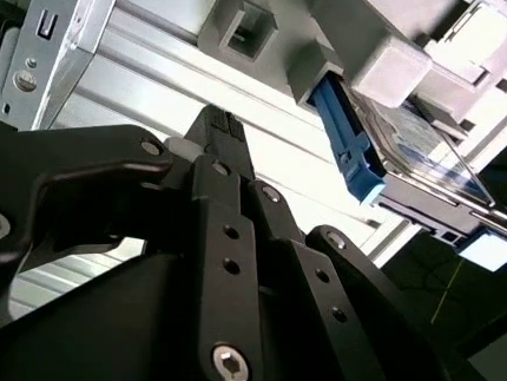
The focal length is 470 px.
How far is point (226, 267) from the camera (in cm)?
8.7
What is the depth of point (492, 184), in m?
1.356
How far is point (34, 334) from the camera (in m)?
0.064
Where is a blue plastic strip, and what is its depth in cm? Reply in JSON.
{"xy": [348, 143], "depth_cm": 25.9}
